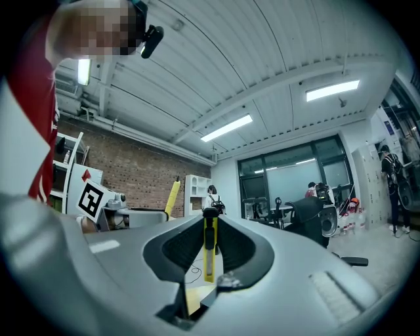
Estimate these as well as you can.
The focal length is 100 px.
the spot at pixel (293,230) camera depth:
447mm
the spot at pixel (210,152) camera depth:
3674mm
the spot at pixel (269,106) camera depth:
1652mm
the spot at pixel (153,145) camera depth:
2238mm
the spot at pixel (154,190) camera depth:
2222mm
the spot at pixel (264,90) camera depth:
1166mm
